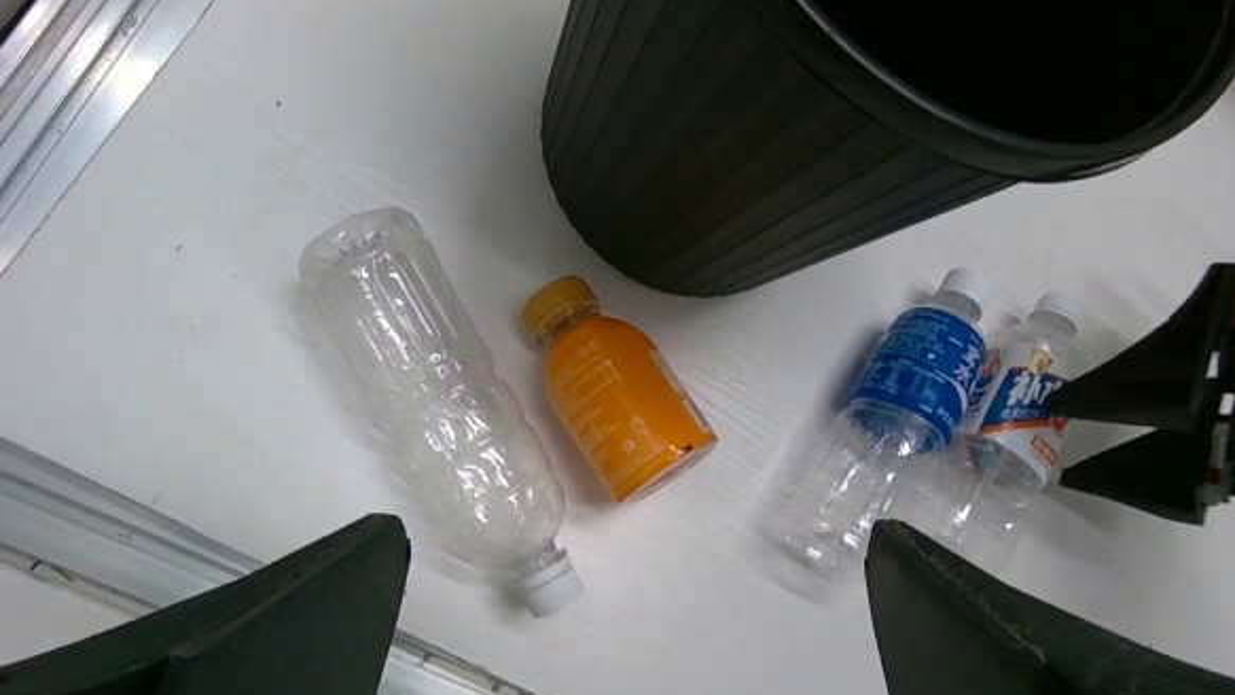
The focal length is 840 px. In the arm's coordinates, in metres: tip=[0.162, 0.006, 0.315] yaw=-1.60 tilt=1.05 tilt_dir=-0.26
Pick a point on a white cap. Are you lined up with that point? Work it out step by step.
White cap: at (547, 587)
Going straight down, the gripper lands at: (435, 538)
Gap right in the picture ≈ 0.050 m
Gap up in the picture ≈ -0.024 m
Picture right, in the arm's axes = (cos(yaw), sin(yaw)) = (cos(-1.60), sin(-1.60)) = (-0.029, -1.000)
Picture up, in the arm's axes = (-sin(yaw), cos(yaw)) = (1.000, -0.029)
Move = gap right × picture right + gap up × picture up = 0.050 × (-0.029, -1.000) + (-0.024) × (1.000, -0.029) = (-0.025, -0.049) m
New position = tip + move = (0.162, 0.006) + (-0.025, -0.049) = (0.137, -0.043) m
Length of the move = √((-0.025)² + (-0.049)²) = 0.055 m
Lined up (within 0.02 m)? 0.055 ≥ 0.02, so no
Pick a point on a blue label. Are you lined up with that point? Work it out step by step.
Blue label: at (928, 354)
Going straight down, the gripper lands at: (435, 538)
Gap right in the picture ≈ 0.272 m
Gap up in the picture ≈ 0.109 m
Picture right, in the arm's axes = (cos(yaw), sin(yaw)) = (cos(-1.60), sin(-1.60)) = (-0.029, -1.000)
Picture up, in the arm's axes = (-sin(yaw), cos(yaw)) = (1.000, -0.029)
Move = gap right × picture right + gap up × picture up = 0.272 × (-0.029, -1.000) + 0.109 × (1.000, -0.029) = (0.101, -0.275) m
New position = tip + move = (0.162, 0.006) + (0.101, -0.275) = (0.263, -0.269) m
Length of the move = √(0.101² + (-0.275)²) = 0.293 m
Lined up (within 0.02 m)? 0.293 ≥ 0.02, so no
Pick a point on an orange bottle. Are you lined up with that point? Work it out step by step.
Orange bottle: at (632, 418)
Going straight down, the gripper lands at: (435, 538)
Gap right in the picture ≈ 0.083 m
Gap up in the picture ≈ 0.058 m
Picture right, in the arm's axes = (cos(yaw), sin(yaw)) = (cos(-1.60), sin(-1.60)) = (-0.029, -1.000)
Picture up, in the arm's axes = (-sin(yaw), cos(yaw)) = (1.000, -0.029)
Move = gap right × picture right + gap up × picture up = 0.083 × (-0.029, -1.000) + 0.058 × (1.000, -0.029) = (0.056, -0.085) m
New position = tip + move = (0.162, 0.006) + (0.056, -0.085) = (0.218, -0.079) m
Length of the move = √(0.056² + (-0.085)²) = 0.102 m
Lined up (within 0.02 m)? 0.102 ≥ 0.02, so no
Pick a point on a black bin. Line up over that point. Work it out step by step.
Black bin: at (774, 96)
Going straight down, the gripper lands at: (435, 538)
Gap right in the picture ≈ 0.072 m
Gap up in the picture ≈ 0.138 m
Picture right, in the arm's axes = (cos(yaw), sin(yaw)) = (cos(-1.60), sin(-1.60)) = (-0.029, -1.000)
Picture up, in the arm's axes = (-sin(yaw), cos(yaw)) = (1.000, -0.029)
Move = gap right × picture right + gap up × picture up = 0.072 × (-0.029, -1.000) + 0.138 × (1.000, -0.029) = (0.136, -0.076) m
New position = tip + move = (0.162, 0.006) + (0.136, -0.076) = (0.298, -0.070) m
Length of the move = √(0.136² + (-0.076)²) = 0.156 m
Lined up already (within 0.02 m)? 0.156 ≥ 0.02, so no
